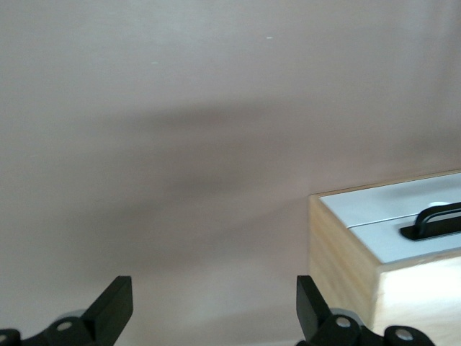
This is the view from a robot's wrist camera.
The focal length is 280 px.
### Does the handle lie on the left-hand or right-hand side of the gripper?
right

### What's the along-axis gap between the gripper tips and the handle?
approximately 19.9 centimeters

